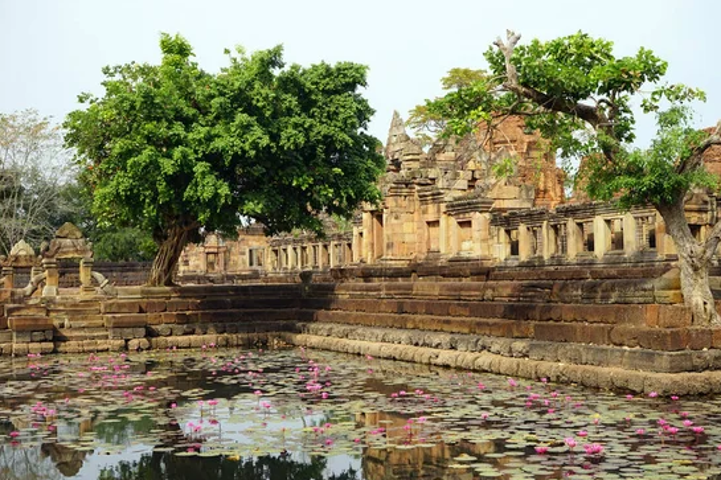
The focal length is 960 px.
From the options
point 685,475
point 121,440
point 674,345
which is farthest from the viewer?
point 674,345

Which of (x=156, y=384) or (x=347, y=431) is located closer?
(x=347, y=431)

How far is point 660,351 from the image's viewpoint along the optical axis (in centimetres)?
1051

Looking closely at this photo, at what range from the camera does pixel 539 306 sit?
13.1m

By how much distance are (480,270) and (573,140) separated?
387 centimetres

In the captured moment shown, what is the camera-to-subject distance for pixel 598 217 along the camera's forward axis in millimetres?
17064

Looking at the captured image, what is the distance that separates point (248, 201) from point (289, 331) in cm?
296

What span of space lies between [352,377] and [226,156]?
743 cm

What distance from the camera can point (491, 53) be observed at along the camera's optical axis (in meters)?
12.9

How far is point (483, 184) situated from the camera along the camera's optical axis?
80.0 ft

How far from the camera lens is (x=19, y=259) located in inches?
1109

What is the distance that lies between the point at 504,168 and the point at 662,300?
2.73m

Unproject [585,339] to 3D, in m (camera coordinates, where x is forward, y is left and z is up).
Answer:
(11.92, -2.78, -1.23)

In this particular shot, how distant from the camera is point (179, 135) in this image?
19549 millimetres

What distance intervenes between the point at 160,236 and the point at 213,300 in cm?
307

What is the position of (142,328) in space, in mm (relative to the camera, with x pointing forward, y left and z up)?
(19550, 4408, -1790)

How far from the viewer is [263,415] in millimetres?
10022

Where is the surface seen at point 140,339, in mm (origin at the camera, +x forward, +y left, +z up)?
(19396, 4399, -1987)

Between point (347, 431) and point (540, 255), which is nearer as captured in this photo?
point (347, 431)

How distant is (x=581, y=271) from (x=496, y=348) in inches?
64.7

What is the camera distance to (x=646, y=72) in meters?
11.7

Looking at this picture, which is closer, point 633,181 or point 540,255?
point 633,181

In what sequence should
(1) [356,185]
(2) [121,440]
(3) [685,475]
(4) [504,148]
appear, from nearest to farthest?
(3) [685,475], (2) [121,440], (1) [356,185], (4) [504,148]
